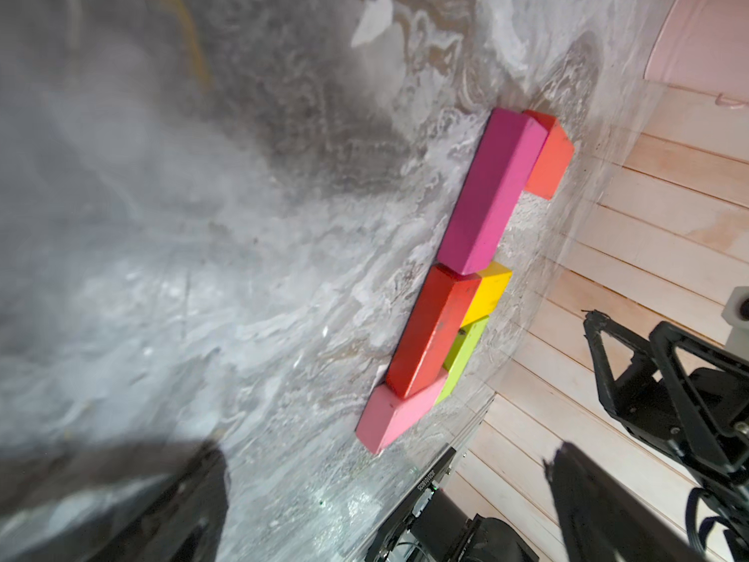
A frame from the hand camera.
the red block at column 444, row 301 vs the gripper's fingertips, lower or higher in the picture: Higher
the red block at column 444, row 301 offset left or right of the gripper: Right: 0.9 inches
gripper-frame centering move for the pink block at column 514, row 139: Right: 1.8 inches, up: 2.9 inches
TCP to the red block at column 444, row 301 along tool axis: 2.4 inches
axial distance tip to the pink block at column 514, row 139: 2.7 inches
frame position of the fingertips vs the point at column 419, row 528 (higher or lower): Higher
